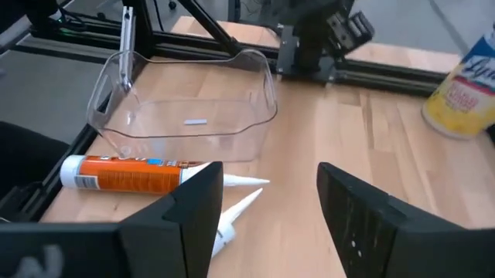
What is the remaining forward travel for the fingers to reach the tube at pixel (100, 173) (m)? About 0.200 m along the axis.
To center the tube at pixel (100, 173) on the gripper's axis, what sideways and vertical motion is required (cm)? You'd move 20.7 cm left and 10.3 cm down.
